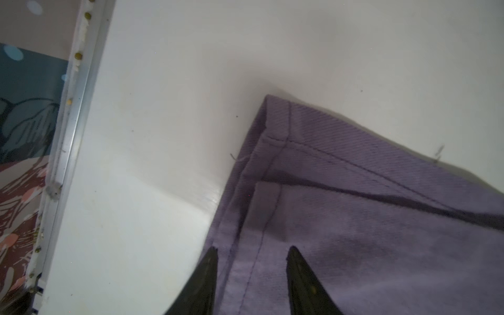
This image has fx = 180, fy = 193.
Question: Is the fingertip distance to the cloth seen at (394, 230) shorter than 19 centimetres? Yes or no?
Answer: Yes

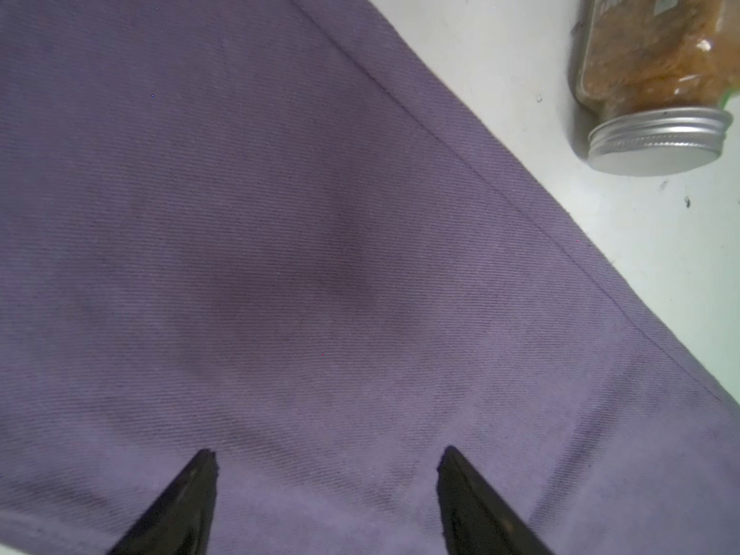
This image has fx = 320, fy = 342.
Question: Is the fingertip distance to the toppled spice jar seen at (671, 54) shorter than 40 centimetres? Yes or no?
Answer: Yes

